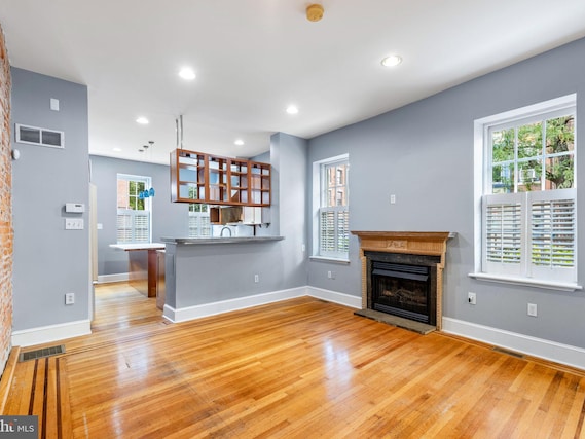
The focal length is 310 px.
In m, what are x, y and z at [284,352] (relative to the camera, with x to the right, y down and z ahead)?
(-0.08, 1.28, 2.96)

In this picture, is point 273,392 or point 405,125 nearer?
point 273,392

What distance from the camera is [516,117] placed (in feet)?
10.1

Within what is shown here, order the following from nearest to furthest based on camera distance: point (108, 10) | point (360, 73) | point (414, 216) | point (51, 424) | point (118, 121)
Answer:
point (51, 424)
point (108, 10)
point (360, 73)
point (414, 216)
point (118, 121)

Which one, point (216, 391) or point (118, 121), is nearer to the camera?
point (216, 391)

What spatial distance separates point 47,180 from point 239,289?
8.64 feet

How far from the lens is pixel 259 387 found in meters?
2.33

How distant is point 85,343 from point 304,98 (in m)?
3.62

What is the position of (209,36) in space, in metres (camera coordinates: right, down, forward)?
(-0.69, -1.51, 2.54)

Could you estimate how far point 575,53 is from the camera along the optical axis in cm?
260

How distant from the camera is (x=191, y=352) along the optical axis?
298 cm

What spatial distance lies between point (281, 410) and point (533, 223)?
9.31ft

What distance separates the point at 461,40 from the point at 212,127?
3606 millimetres

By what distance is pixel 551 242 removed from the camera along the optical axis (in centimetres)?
281

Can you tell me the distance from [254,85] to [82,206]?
231 cm

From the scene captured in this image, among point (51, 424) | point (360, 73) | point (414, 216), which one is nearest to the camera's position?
point (51, 424)

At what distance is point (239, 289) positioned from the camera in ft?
14.9

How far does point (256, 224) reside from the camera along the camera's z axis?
543 cm

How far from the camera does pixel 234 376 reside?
2.49m

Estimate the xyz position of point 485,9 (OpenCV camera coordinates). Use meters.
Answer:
(1.40, -1.52, 2.20)

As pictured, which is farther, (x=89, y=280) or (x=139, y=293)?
(x=139, y=293)

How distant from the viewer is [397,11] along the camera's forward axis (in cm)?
224

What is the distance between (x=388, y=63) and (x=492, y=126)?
141 centimetres
